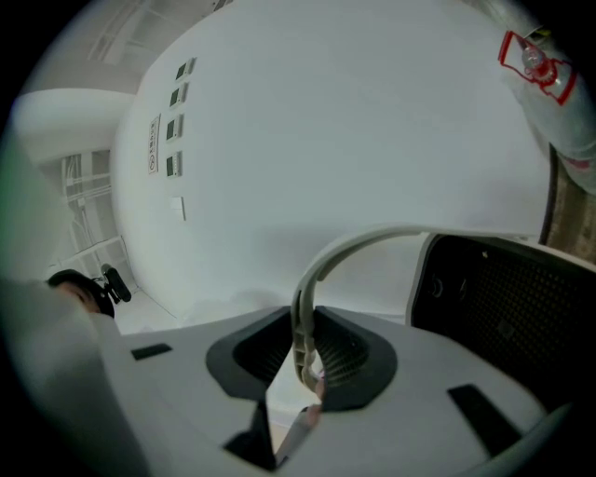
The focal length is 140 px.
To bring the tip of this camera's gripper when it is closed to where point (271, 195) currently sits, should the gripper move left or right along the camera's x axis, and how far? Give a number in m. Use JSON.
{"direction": "left", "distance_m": 0.063}

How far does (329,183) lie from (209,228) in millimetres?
366

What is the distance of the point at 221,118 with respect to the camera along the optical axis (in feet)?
0.88

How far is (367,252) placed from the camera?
286 millimetres

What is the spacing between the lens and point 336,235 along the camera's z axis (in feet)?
0.97

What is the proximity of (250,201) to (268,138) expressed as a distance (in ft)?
0.49

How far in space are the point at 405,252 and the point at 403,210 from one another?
89 millimetres

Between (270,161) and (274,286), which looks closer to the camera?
(270,161)

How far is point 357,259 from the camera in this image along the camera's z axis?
297 millimetres

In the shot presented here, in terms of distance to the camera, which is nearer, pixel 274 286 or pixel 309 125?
pixel 309 125

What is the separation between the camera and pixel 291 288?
374 mm

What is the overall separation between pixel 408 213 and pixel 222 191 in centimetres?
43.8

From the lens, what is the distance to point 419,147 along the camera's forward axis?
0.640ft

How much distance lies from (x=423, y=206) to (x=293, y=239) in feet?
0.94

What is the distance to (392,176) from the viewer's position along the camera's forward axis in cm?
22.9

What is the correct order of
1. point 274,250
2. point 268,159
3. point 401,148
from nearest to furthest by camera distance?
point 401,148 → point 268,159 → point 274,250

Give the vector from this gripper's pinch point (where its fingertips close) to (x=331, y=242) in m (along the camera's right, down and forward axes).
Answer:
(0.069, -0.040, 0.197)

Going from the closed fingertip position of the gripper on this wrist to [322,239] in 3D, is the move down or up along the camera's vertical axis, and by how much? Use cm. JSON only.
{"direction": "up", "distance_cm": 4.6}

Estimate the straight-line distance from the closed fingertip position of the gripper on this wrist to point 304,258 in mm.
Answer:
228

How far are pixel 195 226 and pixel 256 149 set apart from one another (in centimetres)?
32.7

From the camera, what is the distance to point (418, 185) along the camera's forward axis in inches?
8.63

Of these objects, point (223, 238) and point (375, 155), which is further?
point (223, 238)

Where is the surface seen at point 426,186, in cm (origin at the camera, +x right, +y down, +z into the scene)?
(24.0, -9.7, 21.5)

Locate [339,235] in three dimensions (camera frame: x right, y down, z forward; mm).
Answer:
(78, -3, 293)

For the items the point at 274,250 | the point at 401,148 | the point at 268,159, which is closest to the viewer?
the point at 401,148

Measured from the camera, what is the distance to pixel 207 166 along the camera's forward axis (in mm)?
320

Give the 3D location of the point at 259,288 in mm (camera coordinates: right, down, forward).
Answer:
(-133, 158, 408)
